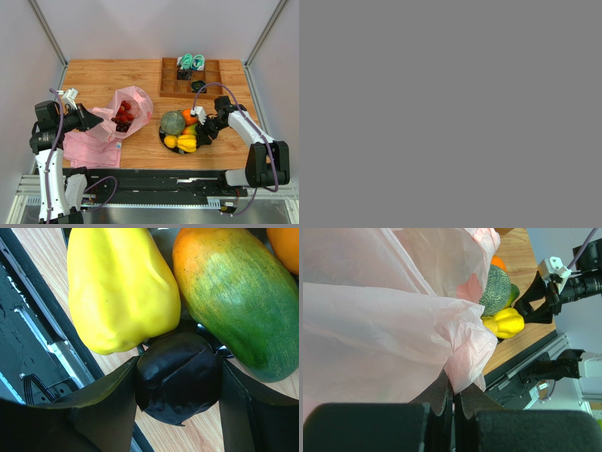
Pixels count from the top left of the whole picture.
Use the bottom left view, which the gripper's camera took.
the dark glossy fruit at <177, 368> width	5.6 centimeters
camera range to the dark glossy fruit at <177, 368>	11.7 centimeters
